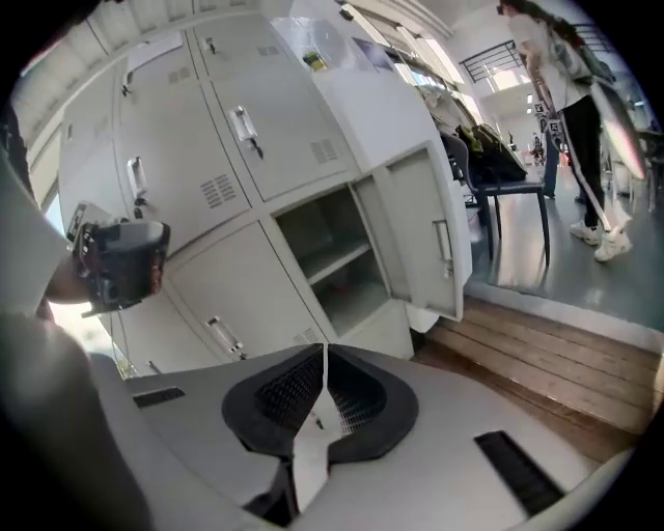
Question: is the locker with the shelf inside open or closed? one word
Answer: Open

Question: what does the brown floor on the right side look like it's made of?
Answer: It looks like it's made of wooden planks.

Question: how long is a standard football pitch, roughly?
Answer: About 105 metres

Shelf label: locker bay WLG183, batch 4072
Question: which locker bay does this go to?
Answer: WLG183

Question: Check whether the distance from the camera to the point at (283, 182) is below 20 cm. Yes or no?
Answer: No.

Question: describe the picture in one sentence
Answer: A wide-angle view from a gripper facing a bank of light grey lockers, with a chair and a person standing in the room to the right.

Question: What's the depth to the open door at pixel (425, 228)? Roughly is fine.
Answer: Approx. 32 cm.

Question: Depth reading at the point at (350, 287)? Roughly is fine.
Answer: Approx. 76 cm.

